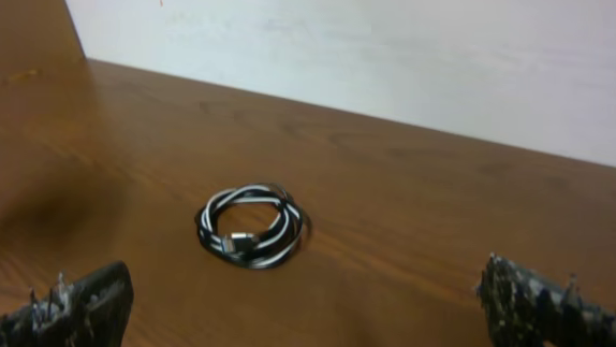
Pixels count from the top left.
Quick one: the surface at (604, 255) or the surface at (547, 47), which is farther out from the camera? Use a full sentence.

Given the surface at (547, 47) and the surface at (604, 255), the farther one from the lens is the surface at (547, 47).

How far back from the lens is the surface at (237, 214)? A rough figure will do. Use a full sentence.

From the lens, the surface at (237, 214) is about 18 inches away.

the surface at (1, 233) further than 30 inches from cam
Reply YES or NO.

NO

